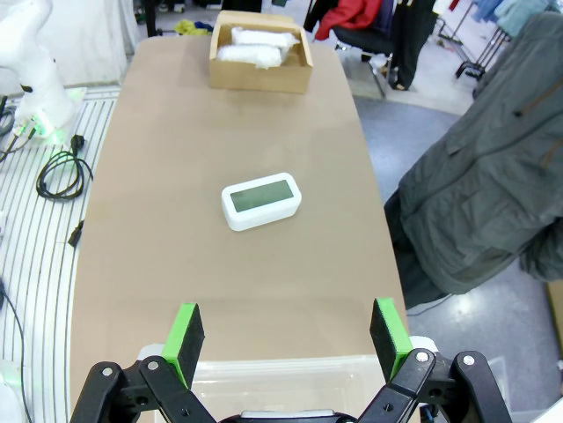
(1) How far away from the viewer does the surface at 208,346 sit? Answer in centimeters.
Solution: Somewhere near 47.0 centimeters.
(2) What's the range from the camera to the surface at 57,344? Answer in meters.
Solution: 0.520 meters, roughly.
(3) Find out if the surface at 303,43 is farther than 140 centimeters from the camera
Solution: no
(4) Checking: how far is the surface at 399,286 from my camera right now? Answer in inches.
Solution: The depth is 22.6 inches.
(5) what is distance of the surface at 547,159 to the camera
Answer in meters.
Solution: Estimated at 0.386 meters.
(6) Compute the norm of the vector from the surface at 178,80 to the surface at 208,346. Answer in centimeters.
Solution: Approximately 62.4 centimeters.
